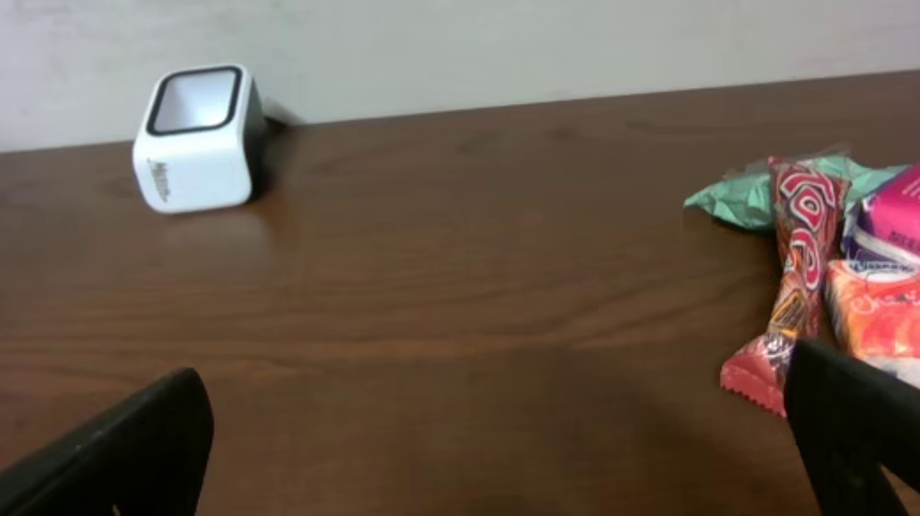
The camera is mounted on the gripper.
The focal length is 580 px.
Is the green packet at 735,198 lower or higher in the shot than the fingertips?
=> Higher.
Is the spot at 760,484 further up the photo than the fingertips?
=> No.
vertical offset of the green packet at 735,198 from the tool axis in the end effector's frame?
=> Down 3.6 in.
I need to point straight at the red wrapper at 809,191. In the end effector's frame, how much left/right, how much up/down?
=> Right 7.6 in and down 2.7 in.
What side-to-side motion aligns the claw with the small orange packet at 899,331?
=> Right 8.0 in.
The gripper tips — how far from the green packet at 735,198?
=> 13.5 in.
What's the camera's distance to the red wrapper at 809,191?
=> 13.3 in.
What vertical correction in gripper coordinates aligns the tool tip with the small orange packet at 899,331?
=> Down 4.1 in.
